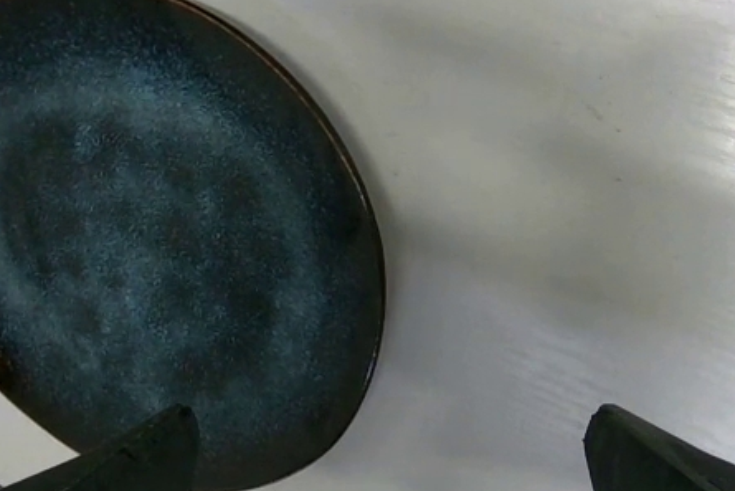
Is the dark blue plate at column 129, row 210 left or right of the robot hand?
left
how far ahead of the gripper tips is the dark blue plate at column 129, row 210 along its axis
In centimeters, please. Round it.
approx. 9 centimeters
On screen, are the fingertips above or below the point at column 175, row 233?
below
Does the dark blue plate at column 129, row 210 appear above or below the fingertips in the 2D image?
above
